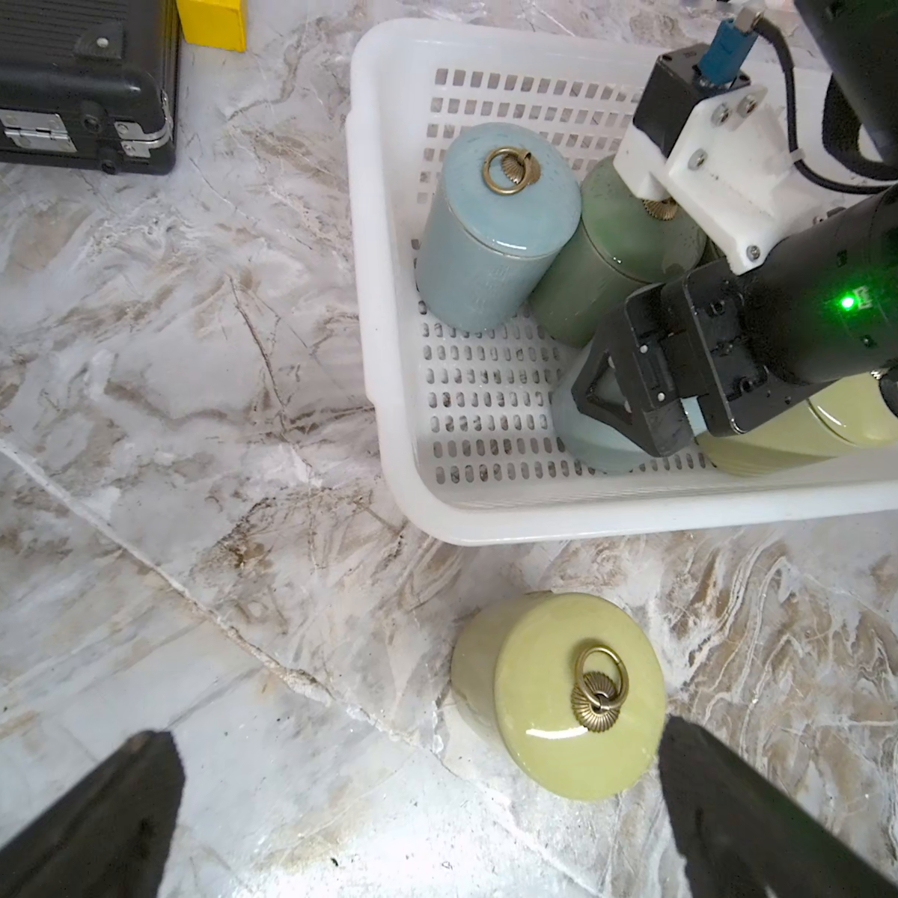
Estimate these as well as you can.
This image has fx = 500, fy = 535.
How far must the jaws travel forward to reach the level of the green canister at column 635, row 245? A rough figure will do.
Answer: 231mm.
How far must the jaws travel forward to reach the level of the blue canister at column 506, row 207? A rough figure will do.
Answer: 221mm.
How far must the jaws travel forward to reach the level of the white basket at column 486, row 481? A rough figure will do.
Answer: 217mm.
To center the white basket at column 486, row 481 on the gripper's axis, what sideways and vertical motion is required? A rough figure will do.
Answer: Right: 41mm, then down: 65mm.
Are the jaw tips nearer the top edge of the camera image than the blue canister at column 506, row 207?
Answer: No.
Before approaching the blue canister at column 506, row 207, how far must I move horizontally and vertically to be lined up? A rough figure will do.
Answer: Right: 43mm, then up: 82mm.
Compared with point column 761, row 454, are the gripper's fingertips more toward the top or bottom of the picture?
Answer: Bottom.
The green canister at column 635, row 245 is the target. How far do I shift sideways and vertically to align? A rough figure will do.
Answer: Right: 116mm, then up: 64mm.
